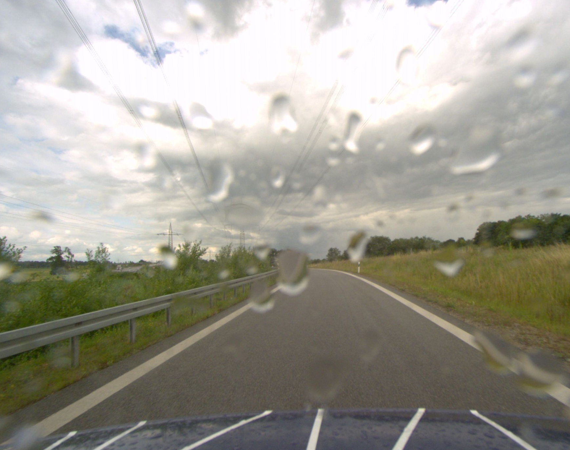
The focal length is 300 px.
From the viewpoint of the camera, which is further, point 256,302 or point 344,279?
point 344,279

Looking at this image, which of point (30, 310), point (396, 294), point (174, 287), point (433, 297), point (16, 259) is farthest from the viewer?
point (174, 287)

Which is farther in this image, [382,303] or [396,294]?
[396,294]

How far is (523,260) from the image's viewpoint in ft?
43.5

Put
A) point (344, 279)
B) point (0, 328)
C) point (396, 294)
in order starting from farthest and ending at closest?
point (344, 279)
point (396, 294)
point (0, 328)

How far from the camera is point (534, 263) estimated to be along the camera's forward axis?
1062 centimetres

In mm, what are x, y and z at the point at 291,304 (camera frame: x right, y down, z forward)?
(274, 2860, 10427)

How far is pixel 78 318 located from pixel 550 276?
14971 mm

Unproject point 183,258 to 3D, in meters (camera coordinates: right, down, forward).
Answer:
(-5.34, 1.89, 16.78)

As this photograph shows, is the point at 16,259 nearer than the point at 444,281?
Yes

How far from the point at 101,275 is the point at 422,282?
653 inches

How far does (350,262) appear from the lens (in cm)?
4569

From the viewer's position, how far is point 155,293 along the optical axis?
10.8 m

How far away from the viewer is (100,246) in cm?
1240

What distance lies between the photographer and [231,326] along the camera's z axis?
747 cm

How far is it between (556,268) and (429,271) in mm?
9432

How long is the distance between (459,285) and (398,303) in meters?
5.84

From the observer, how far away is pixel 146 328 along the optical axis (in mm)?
7978

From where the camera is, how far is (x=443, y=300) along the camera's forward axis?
32.2 ft

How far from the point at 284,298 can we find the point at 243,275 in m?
10.3

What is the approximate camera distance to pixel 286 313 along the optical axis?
8851mm

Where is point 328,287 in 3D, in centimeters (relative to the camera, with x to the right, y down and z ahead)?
(248, 341, 1593)

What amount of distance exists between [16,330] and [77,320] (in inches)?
40.5
